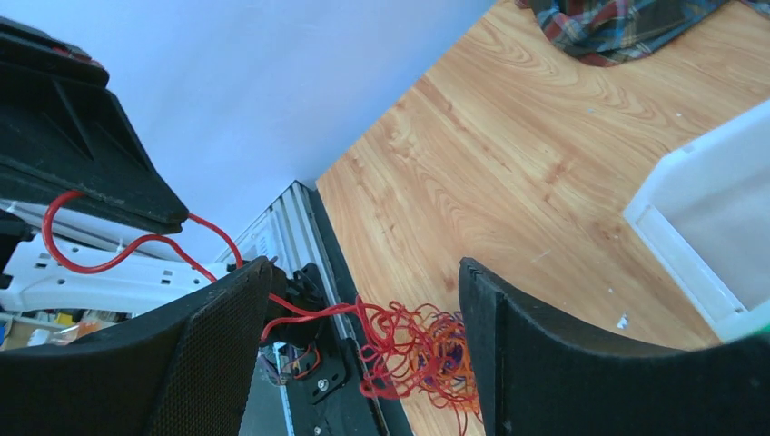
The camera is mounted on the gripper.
The left-right offset of the plaid cloth at 607,32 with respect to the end effector is 25.8 centimetres to the right.
The separation between the fingertips and the white plastic bin at 696,213 measures 32.2 centimetres.
The estimated depth of the plaid cloth at 607,32 from the camera is 43.2 centimetres.
